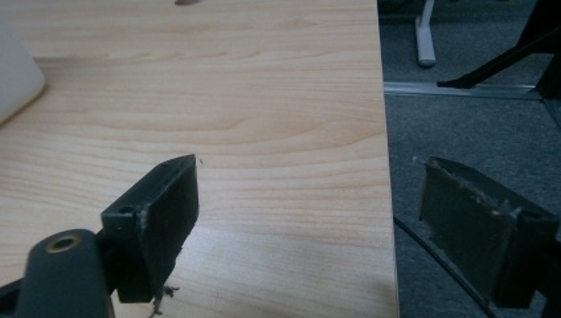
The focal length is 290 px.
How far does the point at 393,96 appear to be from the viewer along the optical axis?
1262mm

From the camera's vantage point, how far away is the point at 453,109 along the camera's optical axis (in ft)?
3.800

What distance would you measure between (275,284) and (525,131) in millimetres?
1283

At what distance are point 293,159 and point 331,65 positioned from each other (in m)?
0.111

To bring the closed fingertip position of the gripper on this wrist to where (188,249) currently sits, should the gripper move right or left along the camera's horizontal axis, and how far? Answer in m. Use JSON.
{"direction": "left", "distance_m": 0.052}

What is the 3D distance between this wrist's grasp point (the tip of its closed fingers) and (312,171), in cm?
5.1

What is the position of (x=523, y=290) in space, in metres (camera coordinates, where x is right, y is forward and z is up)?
(0.054, 0.064, -0.030)

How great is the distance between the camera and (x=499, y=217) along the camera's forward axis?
63 millimetres

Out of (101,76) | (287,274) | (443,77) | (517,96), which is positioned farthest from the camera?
(443,77)

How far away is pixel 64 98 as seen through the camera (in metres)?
0.248

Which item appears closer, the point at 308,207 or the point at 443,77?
the point at 308,207

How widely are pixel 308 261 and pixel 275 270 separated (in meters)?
0.015

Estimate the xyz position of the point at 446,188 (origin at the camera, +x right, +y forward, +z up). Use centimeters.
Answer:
(4.7, 8.0, -0.8)

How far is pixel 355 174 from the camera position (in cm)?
15.8

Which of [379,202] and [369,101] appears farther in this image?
[369,101]

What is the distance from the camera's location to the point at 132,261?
0.214ft

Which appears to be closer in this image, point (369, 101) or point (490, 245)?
point (490, 245)

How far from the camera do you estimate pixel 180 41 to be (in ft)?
1.006

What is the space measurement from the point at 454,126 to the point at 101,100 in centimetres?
118.5

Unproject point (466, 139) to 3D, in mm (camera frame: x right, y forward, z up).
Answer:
(679, 1041, 69)

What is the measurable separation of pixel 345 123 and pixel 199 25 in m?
0.239

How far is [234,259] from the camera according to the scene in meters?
0.131

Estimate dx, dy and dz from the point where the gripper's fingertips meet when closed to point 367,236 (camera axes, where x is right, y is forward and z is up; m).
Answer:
(0.031, 0.020, -0.029)

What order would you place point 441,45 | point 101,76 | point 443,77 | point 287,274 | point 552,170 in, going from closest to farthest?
1. point 287,274
2. point 101,76
3. point 552,170
4. point 443,77
5. point 441,45

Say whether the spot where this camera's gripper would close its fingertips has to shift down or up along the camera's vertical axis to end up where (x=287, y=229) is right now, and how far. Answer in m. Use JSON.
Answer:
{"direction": "down", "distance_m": 0.028}

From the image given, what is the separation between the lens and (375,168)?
0.159m

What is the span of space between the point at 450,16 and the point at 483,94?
821 mm
